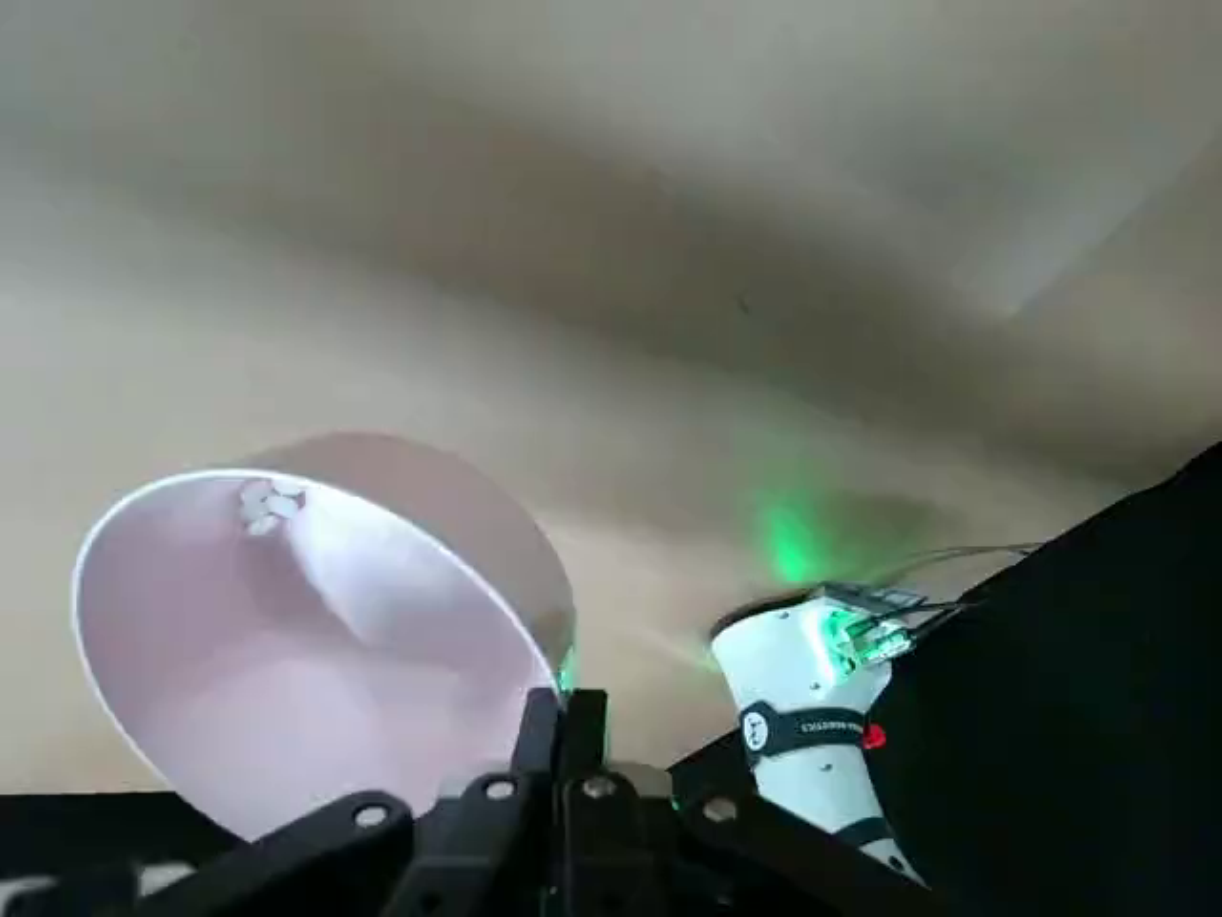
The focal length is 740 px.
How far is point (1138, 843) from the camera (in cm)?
61.7
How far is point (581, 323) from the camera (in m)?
0.440
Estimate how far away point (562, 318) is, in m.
0.434
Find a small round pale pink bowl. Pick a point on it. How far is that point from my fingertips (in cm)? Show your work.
Where the fingertips would meet: at (573, 721), depth ≈ 15.6 cm
Small round pale pink bowl: at (325, 619), depth ≈ 20.9 cm
Ahead = object depth − fingertip depth = 20.9 − 15.6 = 5.3 cm
Right of the fingertips ≈ -7.3 cm
Down from the fingertips ≈ -1.0 cm
Total distance = √(ahead² + right² + down²) = √(5.3² + (-7.3)² + (-1.0)²) = 9.1 cm
